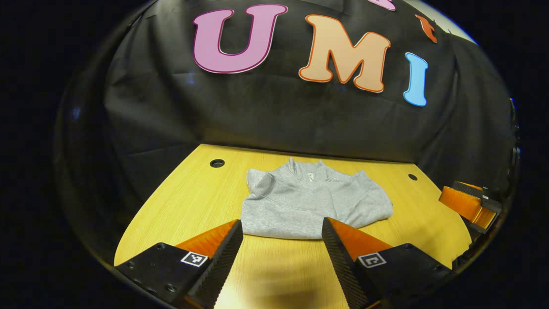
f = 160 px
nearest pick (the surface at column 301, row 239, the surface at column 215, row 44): the surface at column 301, row 239
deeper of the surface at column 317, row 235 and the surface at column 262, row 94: the surface at column 262, row 94
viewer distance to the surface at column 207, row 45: 37 cm
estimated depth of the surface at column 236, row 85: 46 cm
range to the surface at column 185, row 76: 44 cm
